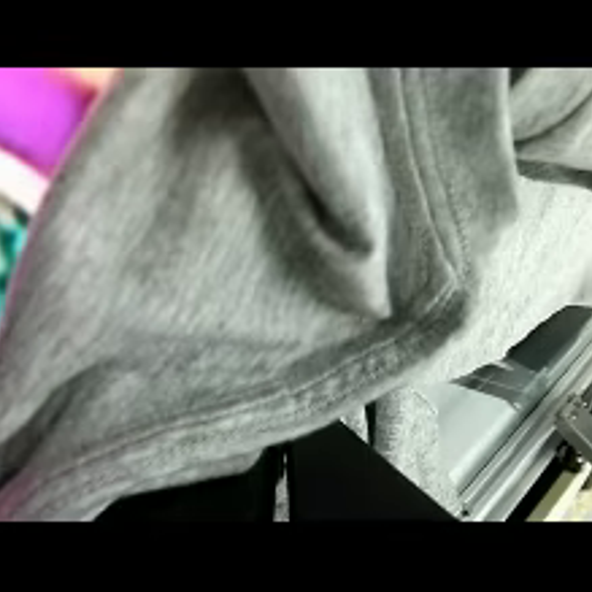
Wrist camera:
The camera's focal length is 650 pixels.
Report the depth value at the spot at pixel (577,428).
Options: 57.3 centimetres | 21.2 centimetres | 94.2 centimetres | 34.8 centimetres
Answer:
57.3 centimetres
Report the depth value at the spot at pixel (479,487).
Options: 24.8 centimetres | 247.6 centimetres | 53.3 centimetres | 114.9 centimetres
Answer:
53.3 centimetres
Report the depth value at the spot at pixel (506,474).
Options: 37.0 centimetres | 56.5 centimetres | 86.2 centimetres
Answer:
56.5 centimetres
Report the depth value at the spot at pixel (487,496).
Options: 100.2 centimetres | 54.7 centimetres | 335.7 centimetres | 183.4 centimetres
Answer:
54.7 centimetres
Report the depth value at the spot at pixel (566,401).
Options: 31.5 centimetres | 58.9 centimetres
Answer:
58.9 centimetres
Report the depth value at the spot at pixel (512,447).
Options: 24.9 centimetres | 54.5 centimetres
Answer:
54.5 centimetres
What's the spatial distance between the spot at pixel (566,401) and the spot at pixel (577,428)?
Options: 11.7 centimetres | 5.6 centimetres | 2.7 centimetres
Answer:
2.7 centimetres
